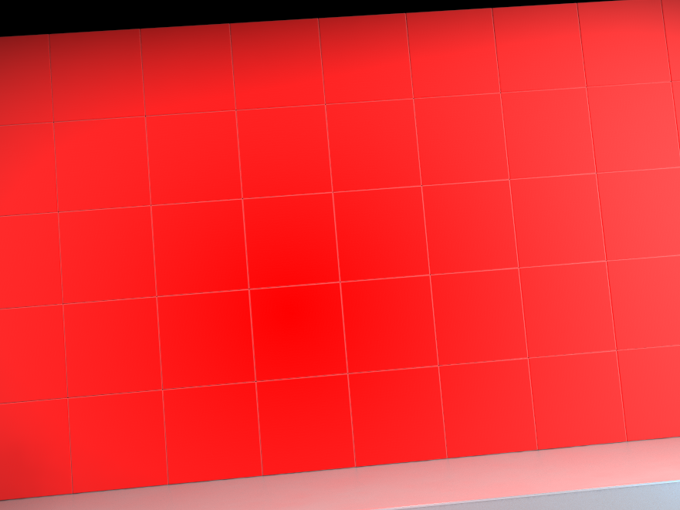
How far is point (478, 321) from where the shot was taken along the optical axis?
380 cm

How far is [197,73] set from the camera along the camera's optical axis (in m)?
3.80

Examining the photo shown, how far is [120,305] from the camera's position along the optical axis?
3.66m

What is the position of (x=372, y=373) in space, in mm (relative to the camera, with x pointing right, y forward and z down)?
(176, 3728, 642)

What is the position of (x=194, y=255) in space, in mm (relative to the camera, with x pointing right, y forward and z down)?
(-791, 3710, 0)

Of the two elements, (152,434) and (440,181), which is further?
(440,181)

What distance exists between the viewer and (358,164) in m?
3.82

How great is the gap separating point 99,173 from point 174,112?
20.9 inches

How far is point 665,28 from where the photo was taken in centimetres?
402

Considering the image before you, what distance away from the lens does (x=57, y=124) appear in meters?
3.71

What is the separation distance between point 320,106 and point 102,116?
47.5 inches

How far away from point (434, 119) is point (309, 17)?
3.02 feet

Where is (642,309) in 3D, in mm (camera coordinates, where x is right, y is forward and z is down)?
(1689, 3871, 306)

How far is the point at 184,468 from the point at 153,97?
202cm

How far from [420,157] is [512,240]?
27.3 inches

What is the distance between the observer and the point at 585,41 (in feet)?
13.0

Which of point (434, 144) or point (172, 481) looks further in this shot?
point (434, 144)

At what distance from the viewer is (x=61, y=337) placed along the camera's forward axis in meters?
3.62

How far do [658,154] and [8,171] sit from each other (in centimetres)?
363

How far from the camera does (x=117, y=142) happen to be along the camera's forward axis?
3.73 meters
